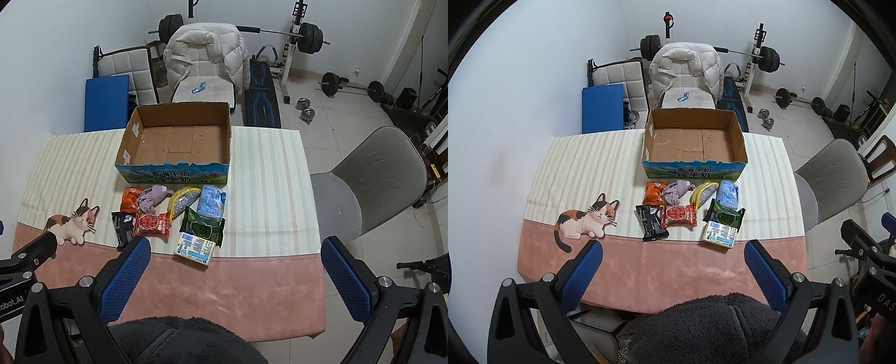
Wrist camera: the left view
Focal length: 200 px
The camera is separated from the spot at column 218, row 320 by 16.5 inches.
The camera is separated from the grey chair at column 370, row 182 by 30.1 inches.
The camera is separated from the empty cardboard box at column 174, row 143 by 26.6 inches.
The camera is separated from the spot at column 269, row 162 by 25.4 inches.
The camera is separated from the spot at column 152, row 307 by 16.9 inches.
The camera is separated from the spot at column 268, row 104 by 62.7 inches.
